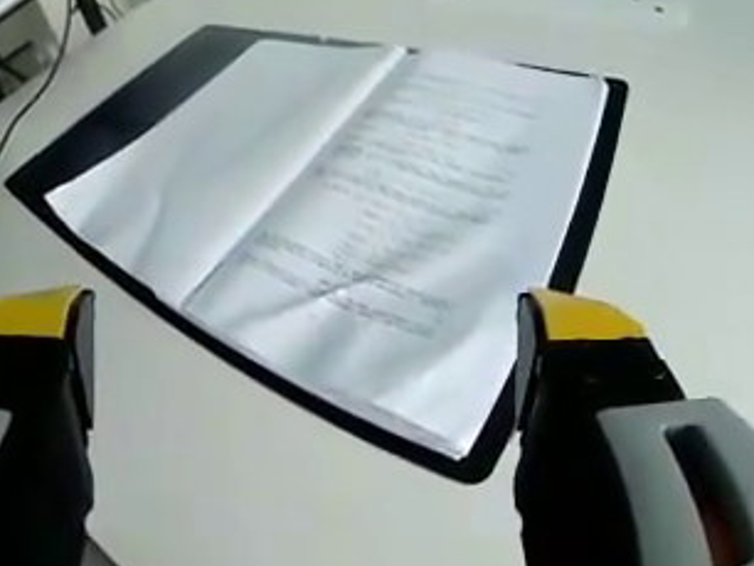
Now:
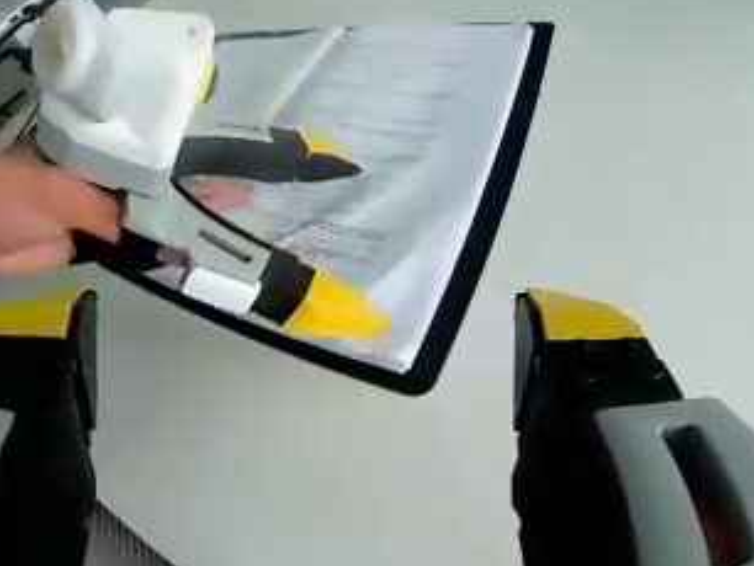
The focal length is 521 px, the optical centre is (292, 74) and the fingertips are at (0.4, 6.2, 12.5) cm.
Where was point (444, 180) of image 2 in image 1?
[515, 248]
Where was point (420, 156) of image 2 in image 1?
[489, 216]
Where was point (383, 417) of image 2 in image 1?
[418, 487]
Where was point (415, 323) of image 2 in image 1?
[475, 409]
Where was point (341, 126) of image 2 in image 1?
[402, 167]
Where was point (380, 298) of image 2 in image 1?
[441, 378]
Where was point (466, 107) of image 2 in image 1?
[539, 165]
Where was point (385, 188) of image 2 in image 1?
[451, 249]
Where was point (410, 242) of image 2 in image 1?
[476, 316]
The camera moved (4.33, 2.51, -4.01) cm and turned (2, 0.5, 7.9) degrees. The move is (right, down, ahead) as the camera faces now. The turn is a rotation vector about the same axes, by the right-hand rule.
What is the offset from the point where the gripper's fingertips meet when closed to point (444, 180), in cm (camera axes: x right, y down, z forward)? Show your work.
Match in image 1: (515, 248)
Lens distortion: too large to triangulate
Depth: about 29.7 cm
Right of the camera: about 9.0 cm
Down from the camera: about 6.3 cm
From the fingertips = (right, down, depth) - fingertips = (9.0, 6.3, 29.7) - (0.4, 6.2, 12.5) = (8.6, 0.1, 17.2) cm
Between the fingers? no
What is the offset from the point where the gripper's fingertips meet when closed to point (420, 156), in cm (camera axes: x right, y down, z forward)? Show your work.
Match in image 1: (489, 216)
Lens distortion: too large to triangulate
Depth: about 32.4 cm
Right of the camera: about 8.1 cm
Down from the camera: about 5.2 cm
From the fingertips = (right, down, depth) - fingertips = (8.1, 5.2, 32.4) - (0.4, 6.2, 12.5) = (7.7, -1.0, 19.9) cm
Between the fingers? no
